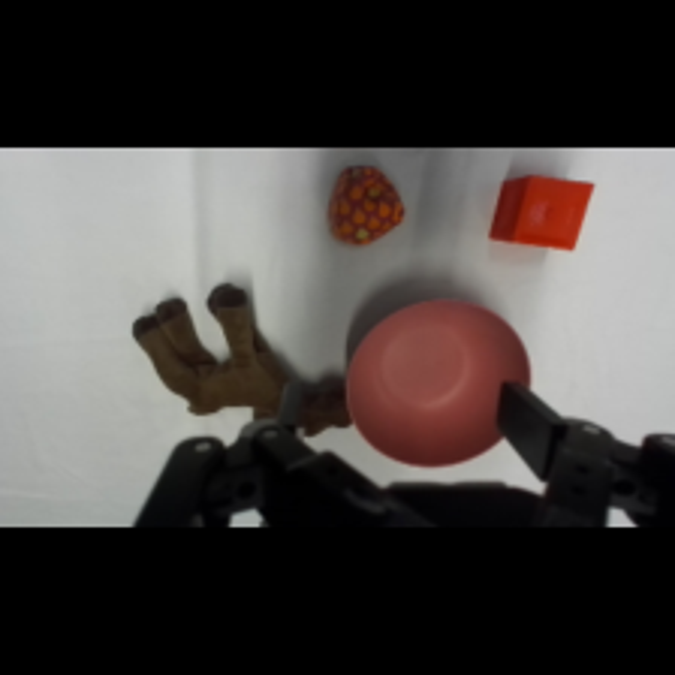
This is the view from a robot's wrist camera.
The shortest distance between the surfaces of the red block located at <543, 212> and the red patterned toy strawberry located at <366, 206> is 9.5cm.
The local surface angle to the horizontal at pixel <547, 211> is 2 deg.
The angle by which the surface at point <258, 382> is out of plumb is 75 deg.
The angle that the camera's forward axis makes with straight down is 16 deg.
